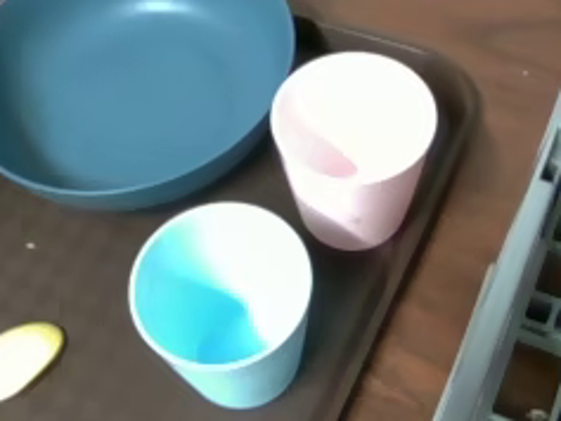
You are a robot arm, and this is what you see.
The spot at pixel (159, 5) is at a depth of 51cm.
The distance separating the spot at pixel (313, 39) and the spot at pixel (20, 221) is roughly 22cm.
The distance from the camera to the spot at pixel (436, 318) comes out to 39cm.
The estimated distance from the spot at pixel (285, 24) to the spot at pixel (455, 17) is 13cm.
In this image, the depth of the spot at pixel (31, 348) is roughly 39cm.
The depth at the spot at pixel (285, 24) is 44cm.
